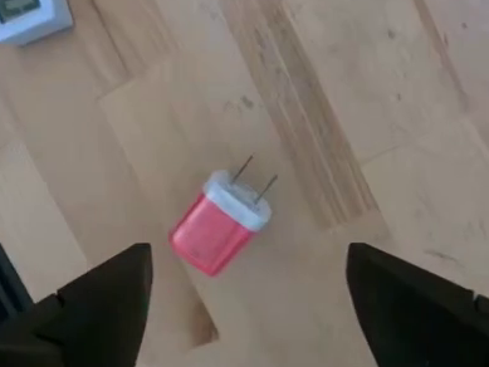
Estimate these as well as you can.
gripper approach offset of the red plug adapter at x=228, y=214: 4.9 cm
